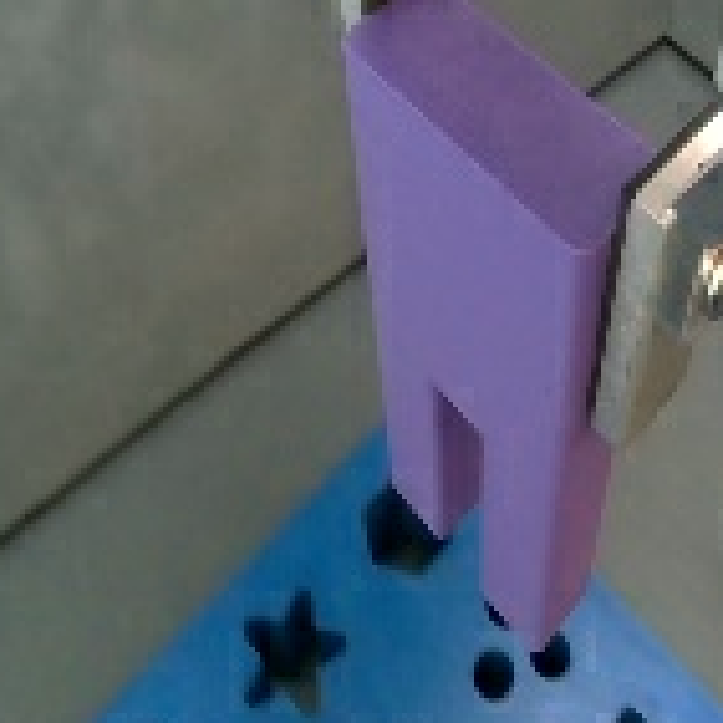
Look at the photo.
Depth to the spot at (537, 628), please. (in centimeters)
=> Its depth is about 18.4 cm.
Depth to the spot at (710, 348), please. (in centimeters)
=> Its depth is about 47.7 cm.
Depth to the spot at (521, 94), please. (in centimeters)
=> Its depth is about 13.0 cm.
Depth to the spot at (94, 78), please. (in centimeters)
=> Its depth is about 45.0 cm.
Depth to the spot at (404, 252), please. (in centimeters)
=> Its depth is about 15.5 cm.
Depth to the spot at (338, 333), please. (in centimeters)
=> Its depth is about 50.0 cm.
